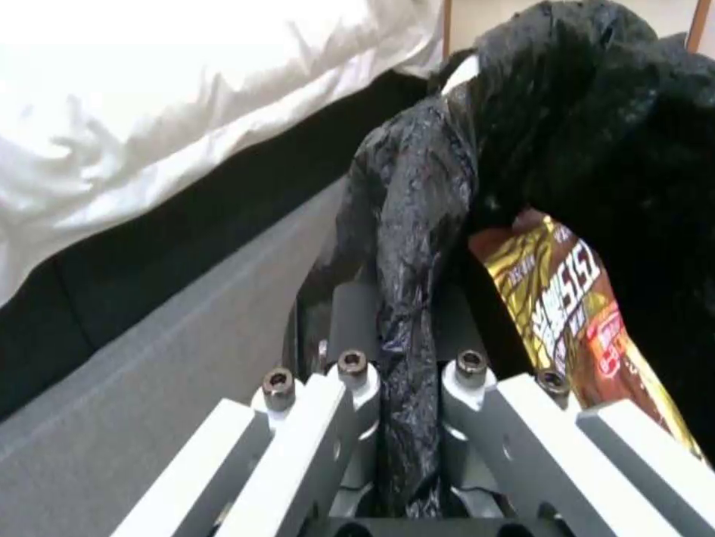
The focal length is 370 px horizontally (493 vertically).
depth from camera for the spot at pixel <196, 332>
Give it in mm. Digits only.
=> 497
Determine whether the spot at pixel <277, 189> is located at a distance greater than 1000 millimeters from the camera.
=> no
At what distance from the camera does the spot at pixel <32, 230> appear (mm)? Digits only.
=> 316
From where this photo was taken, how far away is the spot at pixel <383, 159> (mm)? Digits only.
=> 125
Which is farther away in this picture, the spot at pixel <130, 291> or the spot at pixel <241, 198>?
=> spot at pixel <241, 198>
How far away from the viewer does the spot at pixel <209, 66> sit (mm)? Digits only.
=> 394
